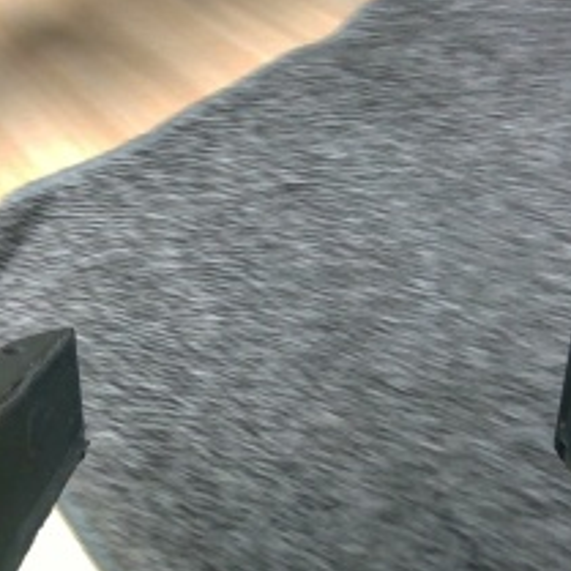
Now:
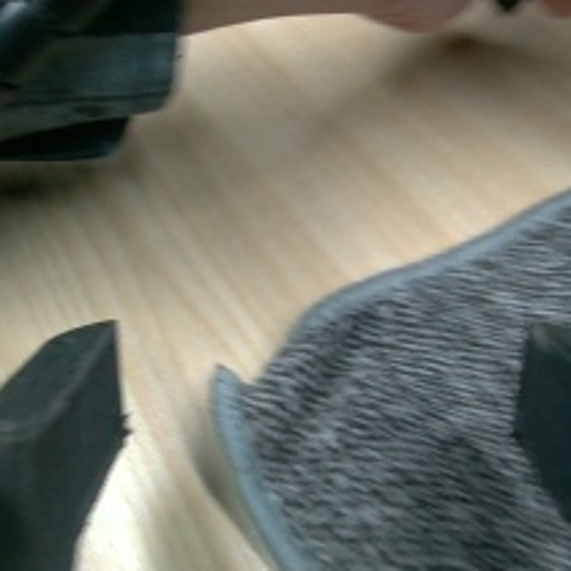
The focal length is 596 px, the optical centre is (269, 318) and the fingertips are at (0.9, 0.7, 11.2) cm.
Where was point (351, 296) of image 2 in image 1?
[37, 186]
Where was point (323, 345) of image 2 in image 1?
[5, 219]
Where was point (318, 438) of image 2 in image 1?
[5, 284]
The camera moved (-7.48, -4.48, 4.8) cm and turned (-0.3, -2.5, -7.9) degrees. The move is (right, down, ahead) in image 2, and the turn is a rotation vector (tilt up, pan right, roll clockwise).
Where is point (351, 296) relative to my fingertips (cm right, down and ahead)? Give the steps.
In image 1: (37, 186)
Lens distortion: small
Corrected for the turn = (37, 186) rotated by (0.3, 2.5, 7.9) degrees = (86, 156)
Disparity in x = 86 - 351 = -265 px
Pixels from centre = 86 - 269 = -183 px
Depth = (focal length * move right - pixels from centre * move ahead) / disparity = (596 * (-7.48) - (-183) * 4.8) / (-265) = (-4458.08 - (-878.4)) / (-265) = -3579.68 / (-265) = 13.5 cm
Right of the camera = (x - centre x) * depth / focal length = (351 - 269) * 13.5 / 596 = 1.9 cm
Down from the camera = (y - centre y) * depth / focal length = (296 - 318) * 13.5 / 596 = -0.5 cm
Offset = (right, down, depth) - fingertips = (1.9, -0.5, 13.5) - (0.9, 0.7, 11.2) = (1.0, -1.2, 2.3) cm
Between the fingers? no
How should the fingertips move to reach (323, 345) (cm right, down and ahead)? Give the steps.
In image 1: (5, 219)
Lens distortion: small
Corrected for the turn = (5, 219) rotated by (0.3, 2.5, 7.9) degrees = (51, 185)
Disparity in x = 51 - 323 = -272 px
Pixels from centre = 51 - 269 = -218 px
Depth = (focal length * move right - pixels from centre * move ahead) / disparity = (596 * (-7.48) - (-218) * 4.8) / (-272) = (-4458.08 - (-1046.4)) / (-272) = -3411.68 / (-272) = 12.5 cm
Right of the camera = (x - centre x) * depth / focal length = (323 - 269) * 12.5 / 596 = 1.1 cm
Down from the camera = (y - centre y) * depth / focal length = (345 - 318) * 12.5 / 596 = 0.6 cm
Offset = (right, down, depth) - fingertips = (1.1, 0.6, 12.5) - (0.9, 0.7, 11.2) = (0.2, -0.1, 1.3) cm
Between the fingers? maybe
